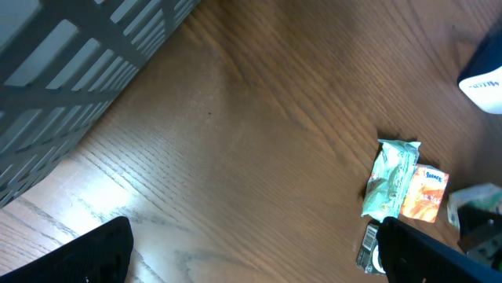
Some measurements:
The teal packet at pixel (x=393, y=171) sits 33.1 cm from the camera.
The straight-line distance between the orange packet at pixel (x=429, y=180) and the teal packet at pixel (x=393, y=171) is 6.4 cm.
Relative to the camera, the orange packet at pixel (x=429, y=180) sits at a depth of 34.8 cm.
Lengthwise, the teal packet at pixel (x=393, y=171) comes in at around 10.9 cm.
